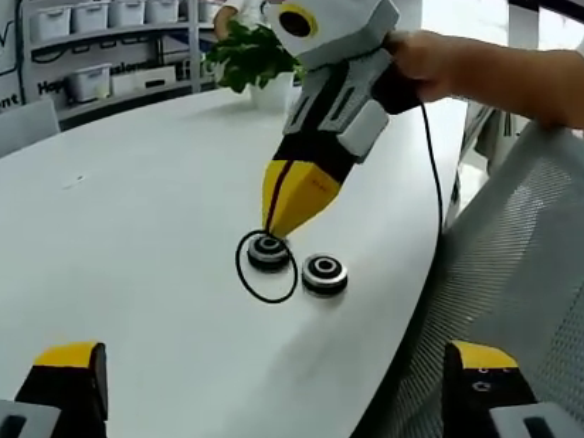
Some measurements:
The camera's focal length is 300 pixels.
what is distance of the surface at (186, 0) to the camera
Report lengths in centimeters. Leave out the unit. 201.5
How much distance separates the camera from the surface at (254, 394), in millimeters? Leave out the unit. 181
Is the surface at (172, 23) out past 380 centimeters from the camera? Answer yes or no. No.
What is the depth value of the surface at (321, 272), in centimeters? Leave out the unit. 26.1
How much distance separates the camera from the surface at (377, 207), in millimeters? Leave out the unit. 401
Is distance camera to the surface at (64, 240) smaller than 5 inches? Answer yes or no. No.
